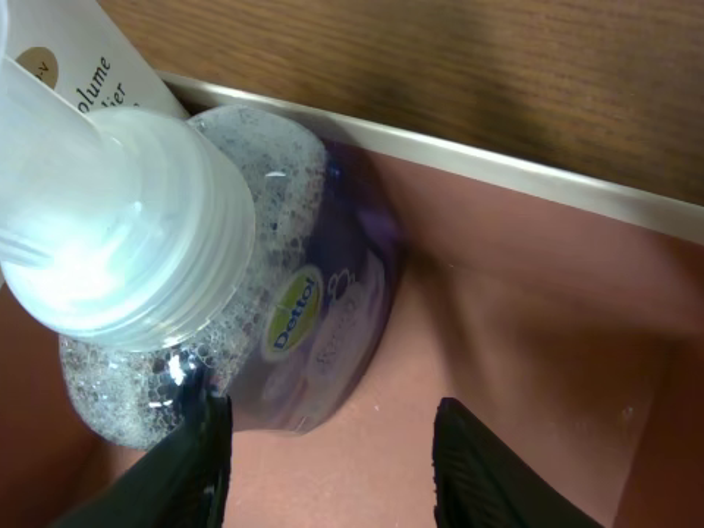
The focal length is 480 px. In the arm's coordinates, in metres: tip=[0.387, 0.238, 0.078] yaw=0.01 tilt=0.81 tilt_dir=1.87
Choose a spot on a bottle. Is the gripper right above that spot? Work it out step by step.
Bottle: pixel (285, 343)
Spot straight below the gripper: (401, 434)
Gap right in the picture ≈ -0.013 m
Gap up in the picture ≈ 0.020 m
Picture right, in the arm's axes = (cos(yaw), sin(yaw)) = (cos(0.01), sin(0.01)) = (1.000, 0.010)
Picture up, in the arm's axes = (-sin(yaw), cos(yaw)) = (-0.010, 1.000)
Move = gap right * picture right + gap up * picture up = -0.013 * (1.000, 0.010) + 0.020 * (-0.010, 1.000) = (-0.013, 0.020) m
Goal = tip + move = (0.387, 0.238) + (-0.013, 0.020) = (0.374, 0.258) m
Length of the move = sqrt((-0.013)^2 + 0.020^2) = 0.024 m
Lined up (within 0.02 m)? 0.024 >= 0.02, so no
